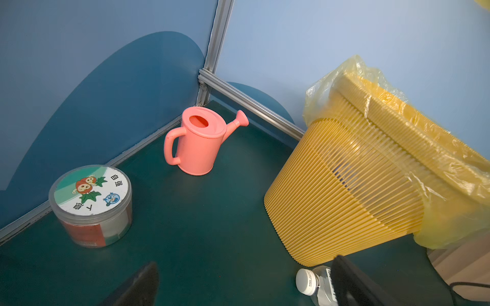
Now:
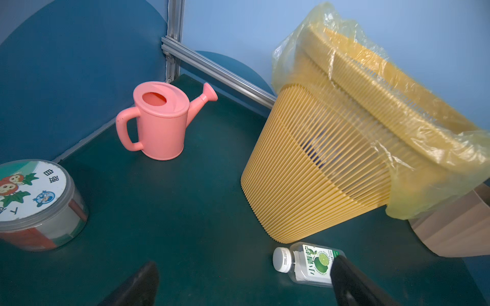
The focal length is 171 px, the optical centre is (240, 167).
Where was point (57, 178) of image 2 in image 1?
[121, 183]
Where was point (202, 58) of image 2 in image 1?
[232, 88]
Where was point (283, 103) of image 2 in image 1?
[316, 133]
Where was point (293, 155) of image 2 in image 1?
[325, 180]
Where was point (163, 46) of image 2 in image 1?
[199, 76]
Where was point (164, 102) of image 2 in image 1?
[205, 124]
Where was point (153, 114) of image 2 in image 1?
[198, 134]
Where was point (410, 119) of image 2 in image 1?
[442, 156]
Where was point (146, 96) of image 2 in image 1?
[191, 118]
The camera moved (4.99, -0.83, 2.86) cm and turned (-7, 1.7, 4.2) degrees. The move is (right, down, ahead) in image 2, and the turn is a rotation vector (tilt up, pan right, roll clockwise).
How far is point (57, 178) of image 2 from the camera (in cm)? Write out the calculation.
Match in image 1: (121, 183)
Lens distortion: small
With the camera's turn undone = (121, 183) rotated by (7, -1.7, -4.2) degrees = (115, 171)
Parallax in x = 115 - 57 = 58 px
Pixels from centre = 115 - 240 = -125 px
Depth = (focal length * move right - pixels from centre * move ahead) / parallax = (171 * 4.99 - (-125) * 2.86) / 58 = (853.29 - (-357.5)) / 58 = 1210.79 / 58 = 20.9 cm
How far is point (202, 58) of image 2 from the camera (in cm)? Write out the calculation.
Match in image 1: (232, 88)
Lens distortion: small, but non-square pixels can throw off triangulation
Depth by eye ~ 51.5 cm
